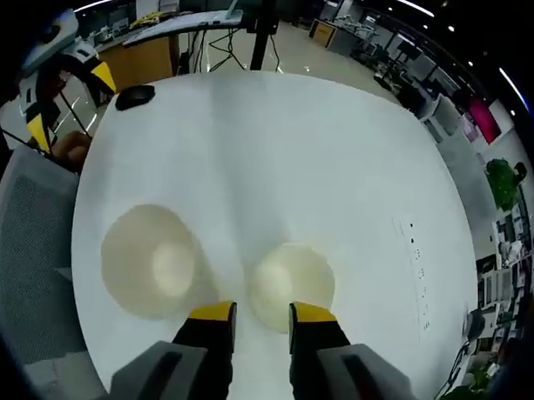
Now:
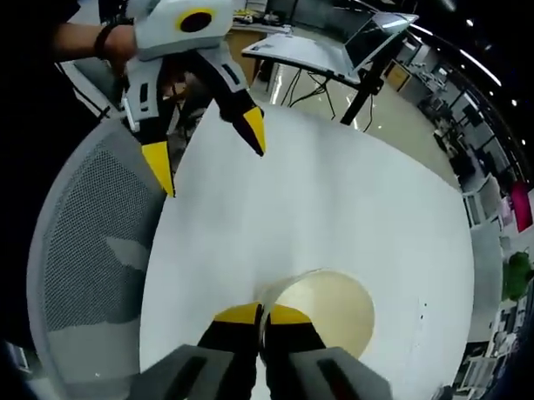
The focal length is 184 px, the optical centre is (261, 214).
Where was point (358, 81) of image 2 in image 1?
[238, 20]
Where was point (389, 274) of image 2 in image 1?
[346, 196]
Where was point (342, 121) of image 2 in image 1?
[251, 69]
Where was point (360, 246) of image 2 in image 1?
[288, 172]
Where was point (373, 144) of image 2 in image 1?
[284, 78]
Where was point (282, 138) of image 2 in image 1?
[175, 101]
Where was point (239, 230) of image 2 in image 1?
[136, 200]
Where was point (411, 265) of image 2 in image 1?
[374, 182]
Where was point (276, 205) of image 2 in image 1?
[170, 161]
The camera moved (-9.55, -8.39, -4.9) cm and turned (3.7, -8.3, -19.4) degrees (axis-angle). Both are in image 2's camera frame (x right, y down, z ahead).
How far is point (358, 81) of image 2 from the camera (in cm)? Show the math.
Match in image 1: (238, 20)
Lens distortion: too large to triangulate
Depth by eye ~ 28.3 cm
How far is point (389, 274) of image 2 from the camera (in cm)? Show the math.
Match in image 1: (346, 196)
Lens distortion: too large to triangulate
Depth by eye ~ 30.0 cm
